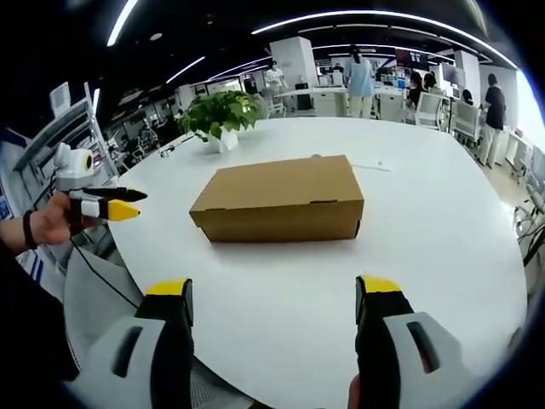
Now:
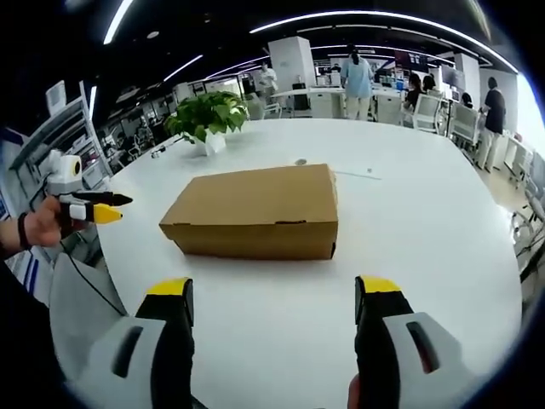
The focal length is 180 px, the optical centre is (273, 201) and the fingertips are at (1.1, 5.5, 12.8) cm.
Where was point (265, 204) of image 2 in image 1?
[296, 188]
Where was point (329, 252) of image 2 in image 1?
[353, 231]
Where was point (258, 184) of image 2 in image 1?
[286, 172]
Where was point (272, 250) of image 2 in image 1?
[301, 232]
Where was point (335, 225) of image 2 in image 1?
[361, 203]
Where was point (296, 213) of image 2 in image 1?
[324, 195]
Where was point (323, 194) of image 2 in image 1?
[345, 179]
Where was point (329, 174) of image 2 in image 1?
[349, 163]
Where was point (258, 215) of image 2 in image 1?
[289, 198]
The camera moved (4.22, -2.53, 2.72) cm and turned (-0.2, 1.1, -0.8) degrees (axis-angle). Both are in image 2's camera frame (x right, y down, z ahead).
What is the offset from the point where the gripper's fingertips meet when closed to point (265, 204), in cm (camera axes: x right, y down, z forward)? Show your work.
In image 1: (296, 188)
Lens distortion: small
With the camera's turn undone = (296, 188) rotated by (0.2, -1.1, 0.8) degrees = (293, 188)
Shift in x = 293 - 265 = 28 px
Pixels from centre = 293 - 273 = 20 px
Depth = (focal length × move right - pixels from centre × move ahead) / shift = (180 × 4.22 - 20 × 2.72) / 28 = (759.6 - 54.4) / 28 = 705.2 / 28 = 25.2 cm
Right of the camera = (x - centre x) × depth / focal length = (265 - 273) × 25.2 / 180 = -1.1 cm
Down from the camera = (y - centre y) × depth / focal length = (204 - 201) × 25.2 / 180 = 0.4 cm
From the fingertips = (right, down, depth) - fingertips = (-1.1, 0.4, 25.2) - (1.1, 5.5, 12.8) = (-2.2, -5.1, 12.4) cm
Would the fingertips close on that exact spot? no
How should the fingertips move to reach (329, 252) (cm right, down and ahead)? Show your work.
In image 1: (353, 231)
Lens distortion: small
With the camera's turn undone = (353, 231) rotated by (0.2, -1.1, 0.8) degrees = (348, 231)
Shift in y = 231 - 252 = -21 px
Pixels from centre = 231 - 201 = 30 px
Depth = (focal length × move down - pixels from centre × move ahead) / shift = (180 × (-2.53) - 30 × 2.72) / (-21) = (-455.4 - 81.6) / (-21) = -537 / (-21) = 25.6 cm
Right of the camera ≈ 8.5 cm
Down from the camera ≈ 7.7 cm
From the fingertips = (right, down, depth) - fingertips = (8.5, 7.7, 25.6) - (1.1, 5.5, 12.8) = (7.4, 2.2, 12.8) cm
Would the fingertips close on that exact spot? no
